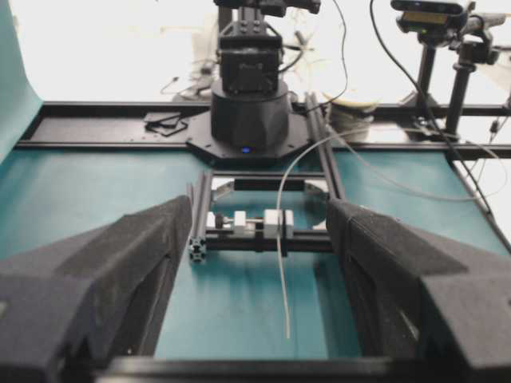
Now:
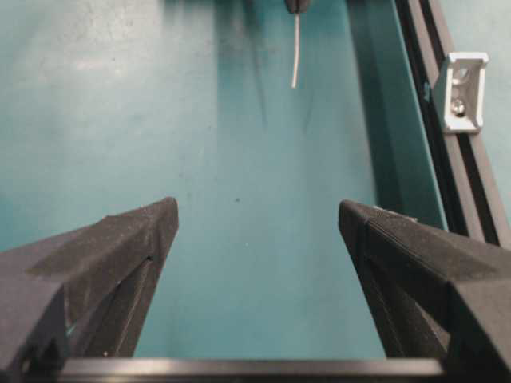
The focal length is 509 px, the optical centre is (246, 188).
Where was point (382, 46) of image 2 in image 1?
[339, 308]
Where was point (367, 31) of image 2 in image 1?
[329, 297]
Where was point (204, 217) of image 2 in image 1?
out of view
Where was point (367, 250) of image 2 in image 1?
on the gripper
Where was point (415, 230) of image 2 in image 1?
on the gripper
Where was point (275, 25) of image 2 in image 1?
[269, 294]
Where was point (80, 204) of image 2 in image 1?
out of view
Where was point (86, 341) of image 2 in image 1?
on the gripper
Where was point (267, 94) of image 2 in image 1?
[264, 341]
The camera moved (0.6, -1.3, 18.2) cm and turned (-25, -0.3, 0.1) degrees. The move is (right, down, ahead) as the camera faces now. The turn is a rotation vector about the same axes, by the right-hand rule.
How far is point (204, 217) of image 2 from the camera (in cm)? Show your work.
In image 1: out of view, so can't triangulate
Estimated depth ≈ 26.2 cm
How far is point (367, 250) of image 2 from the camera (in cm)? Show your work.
In image 1: it moves with the camera, so can't triangulate
Estimated depth ≈ 13.8 cm
